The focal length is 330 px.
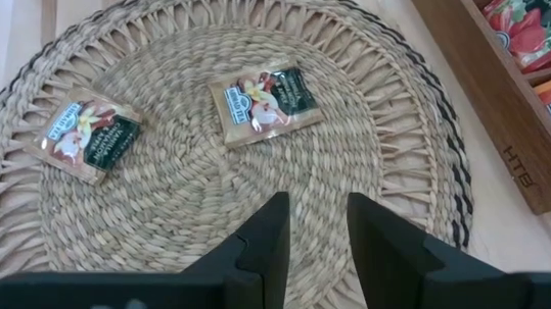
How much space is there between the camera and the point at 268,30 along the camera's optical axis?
296mm

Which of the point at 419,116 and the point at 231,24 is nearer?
the point at 419,116

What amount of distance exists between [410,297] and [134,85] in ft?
0.90

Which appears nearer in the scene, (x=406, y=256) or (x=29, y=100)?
(x=406, y=256)

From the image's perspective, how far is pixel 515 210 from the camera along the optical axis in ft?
0.73

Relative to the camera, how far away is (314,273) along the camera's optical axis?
8.34 inches

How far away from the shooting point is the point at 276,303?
0.08 meters

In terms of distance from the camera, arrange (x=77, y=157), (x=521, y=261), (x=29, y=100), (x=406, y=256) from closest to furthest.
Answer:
(x=406, y=256)
(x=521, y=261)
(x=77, y=157)
(x=29, y=100)

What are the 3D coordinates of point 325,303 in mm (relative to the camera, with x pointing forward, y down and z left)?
(204, 91, -31)

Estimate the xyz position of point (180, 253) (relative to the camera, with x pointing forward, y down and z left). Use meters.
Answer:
(0.223, 0.065, 0.062)

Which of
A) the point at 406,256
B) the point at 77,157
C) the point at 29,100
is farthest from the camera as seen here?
the point at 29,100

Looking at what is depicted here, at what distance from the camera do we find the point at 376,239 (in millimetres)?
79

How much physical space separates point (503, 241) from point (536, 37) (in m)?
0.14

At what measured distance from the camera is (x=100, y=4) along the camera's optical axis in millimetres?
326

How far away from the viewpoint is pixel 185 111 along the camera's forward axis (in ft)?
0.87

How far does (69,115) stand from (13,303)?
0.869ft

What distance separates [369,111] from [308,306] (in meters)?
0.15

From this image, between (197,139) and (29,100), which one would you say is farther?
(29,100)

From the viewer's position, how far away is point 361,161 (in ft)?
0.79

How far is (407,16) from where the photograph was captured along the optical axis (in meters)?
0.30

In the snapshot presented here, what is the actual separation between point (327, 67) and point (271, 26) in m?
0.07

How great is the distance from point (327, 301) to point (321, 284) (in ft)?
0.03

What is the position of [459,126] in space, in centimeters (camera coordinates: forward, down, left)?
(24.9, -2.1, -14.1)
